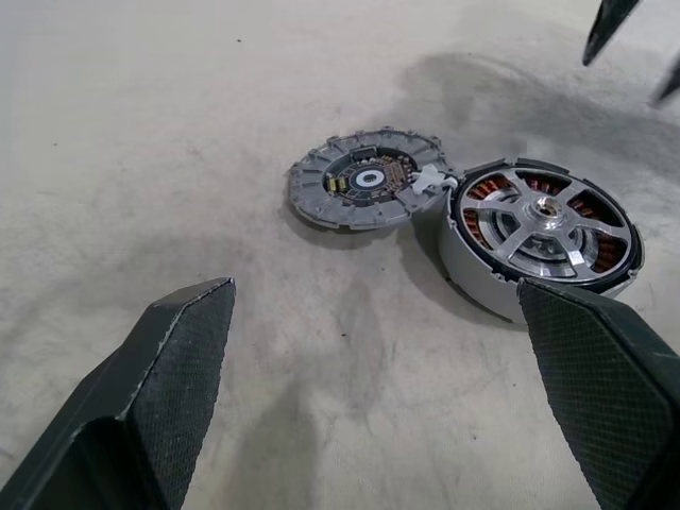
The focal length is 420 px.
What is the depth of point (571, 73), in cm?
35.7
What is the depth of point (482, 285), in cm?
18.6
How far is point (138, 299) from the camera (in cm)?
19.0
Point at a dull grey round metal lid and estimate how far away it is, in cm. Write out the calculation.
Pixel: (367, 180)
Opposite edges: (290, 194), (447, 164)
Size in pixels = sqrt((447 - 290)^2 + (194 - 164)^2) = 160 px
True size: about 8.6 cm
Depth = focal length * true size / size in pixels = 420 * 8.6 / 160 = 22.6 cm
